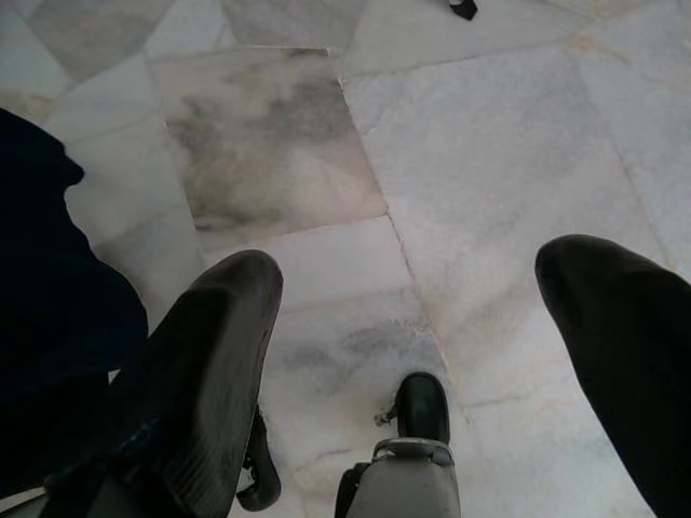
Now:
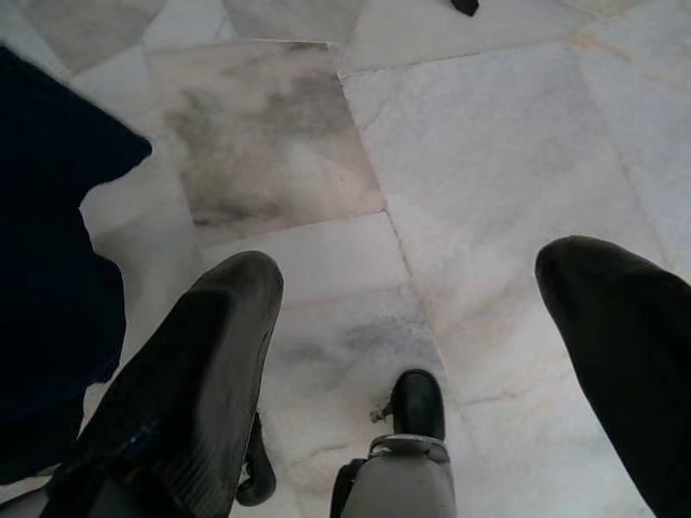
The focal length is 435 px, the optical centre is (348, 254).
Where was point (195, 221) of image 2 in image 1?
[198, 227]
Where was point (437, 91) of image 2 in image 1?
[437, 95]
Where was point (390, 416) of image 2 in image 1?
[394, 419]
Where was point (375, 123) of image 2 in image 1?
[375, 127]
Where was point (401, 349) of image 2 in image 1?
[404, 352]
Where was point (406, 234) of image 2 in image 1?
[408, 238]
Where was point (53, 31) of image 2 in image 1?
[56, 41]
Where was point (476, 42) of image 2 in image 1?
[475, 46]
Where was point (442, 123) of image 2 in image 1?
[442, 127]
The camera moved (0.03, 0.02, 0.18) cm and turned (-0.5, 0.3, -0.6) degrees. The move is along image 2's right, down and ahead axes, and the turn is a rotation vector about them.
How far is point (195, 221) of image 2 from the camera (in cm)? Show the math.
In image 1: (198, 227)
Lens distortion: small
With the camera's turn undone = (198, 227) rotated by (0.5, -0.3, 0.6) degrees = (196, 222)
Shift in x = 196 - 195 = 1 px, too small to triangulate
Depth by eye ~ 68.0 cm
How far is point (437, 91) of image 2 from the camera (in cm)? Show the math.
In image 1: (437, 95)
Lens distortion: small
With the camera's turn undone = (437, 95) rotated by (0.5, -0.3, 0.6) degrees = (437, 92)
Shift in y = 92 - 91 = 1 px, too small to triangulate
Depth by eye ~ 64.1 cm
